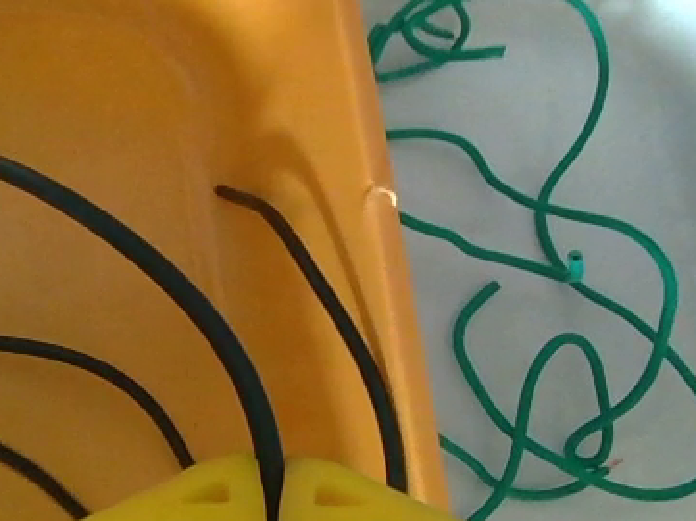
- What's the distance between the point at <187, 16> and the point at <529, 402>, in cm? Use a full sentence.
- The point at <529, 402> lies at a distance from the point at <187, 16> of about 13.6 centimetres.
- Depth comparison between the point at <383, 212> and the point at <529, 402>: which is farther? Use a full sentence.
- Measured from the camera, the farther of the point at <383, 212> and the point at <529, 402> is the point at <529, 402>.
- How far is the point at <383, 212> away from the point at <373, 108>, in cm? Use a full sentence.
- Going straight from the point at <383, 212> to the point at <373, 108> covers 2.1 centimetres.
